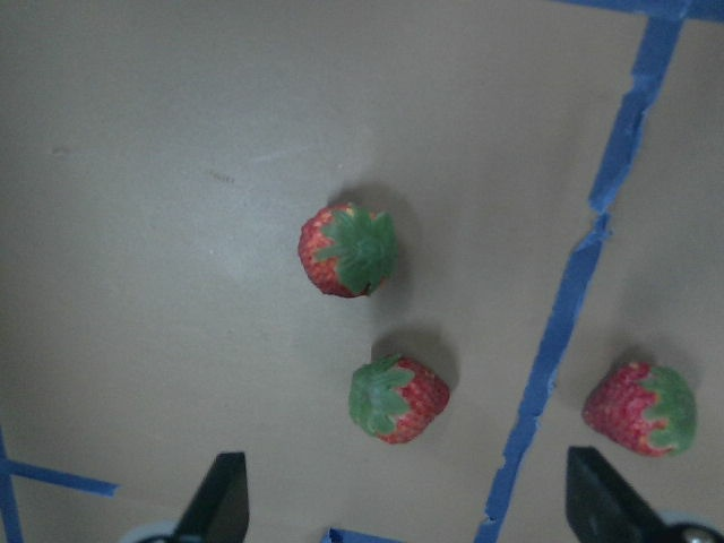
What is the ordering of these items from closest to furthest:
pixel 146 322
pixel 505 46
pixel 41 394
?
1. pixel 505 46
2. pixel 146 322
3. pixel 41 394

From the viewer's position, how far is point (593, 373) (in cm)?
19.6

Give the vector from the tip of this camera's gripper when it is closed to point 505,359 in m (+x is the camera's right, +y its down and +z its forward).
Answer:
(0.041, -0.025, 0.038)

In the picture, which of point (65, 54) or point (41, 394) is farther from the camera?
point (41, 394)

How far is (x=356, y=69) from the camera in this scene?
163 mm

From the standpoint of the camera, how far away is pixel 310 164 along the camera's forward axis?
0.580 ft

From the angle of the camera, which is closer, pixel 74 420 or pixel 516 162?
pixel 516 162

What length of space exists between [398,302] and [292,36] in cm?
9.6

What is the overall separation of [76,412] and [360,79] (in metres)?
0.192

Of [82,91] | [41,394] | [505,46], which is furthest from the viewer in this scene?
[41,394]

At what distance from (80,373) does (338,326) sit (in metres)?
0.118

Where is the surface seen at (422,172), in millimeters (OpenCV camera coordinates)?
(19, -33, 173)

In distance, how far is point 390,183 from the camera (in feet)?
0.578

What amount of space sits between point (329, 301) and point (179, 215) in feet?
0.207

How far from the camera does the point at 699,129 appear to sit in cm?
15.7

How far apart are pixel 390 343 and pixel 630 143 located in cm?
10.6

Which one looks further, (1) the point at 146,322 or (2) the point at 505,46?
(1) the point at 146,322

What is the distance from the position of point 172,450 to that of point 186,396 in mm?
33

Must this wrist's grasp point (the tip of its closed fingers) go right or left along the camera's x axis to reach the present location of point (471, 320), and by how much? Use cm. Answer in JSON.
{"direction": "right", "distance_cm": 2.7}

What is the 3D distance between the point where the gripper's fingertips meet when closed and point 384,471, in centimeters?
7.3

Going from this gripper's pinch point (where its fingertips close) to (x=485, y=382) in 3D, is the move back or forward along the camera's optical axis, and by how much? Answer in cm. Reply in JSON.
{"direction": "forward", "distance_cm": 4.3}

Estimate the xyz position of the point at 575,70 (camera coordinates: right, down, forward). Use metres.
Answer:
(0.063, -0.060, 0.155)

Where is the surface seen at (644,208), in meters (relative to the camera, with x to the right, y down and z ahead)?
(0.090, -0.021, 0.169)

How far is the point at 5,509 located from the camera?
0.271 metres

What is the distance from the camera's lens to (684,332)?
0.607 feet

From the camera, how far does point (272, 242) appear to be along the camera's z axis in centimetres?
19.0

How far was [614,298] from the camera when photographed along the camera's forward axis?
0.183m
